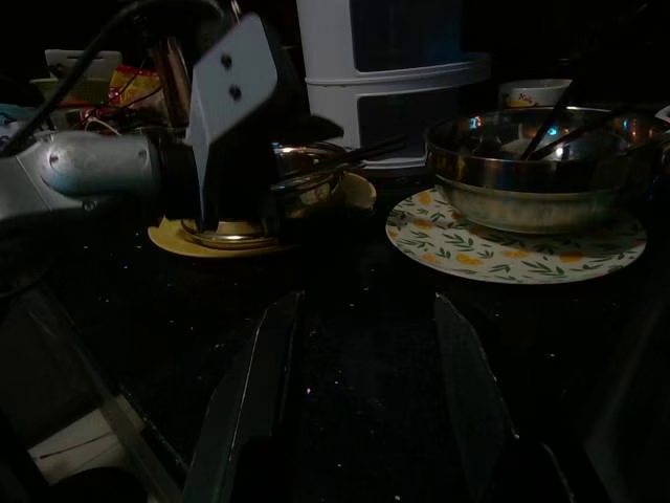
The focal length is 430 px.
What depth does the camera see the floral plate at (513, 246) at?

304 millimetres

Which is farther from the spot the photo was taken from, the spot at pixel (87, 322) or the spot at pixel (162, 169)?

the spot at pixel (87, 322)

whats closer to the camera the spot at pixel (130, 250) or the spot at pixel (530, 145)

the spot at pixel (530, 145)

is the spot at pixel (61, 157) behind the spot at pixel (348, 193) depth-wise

no

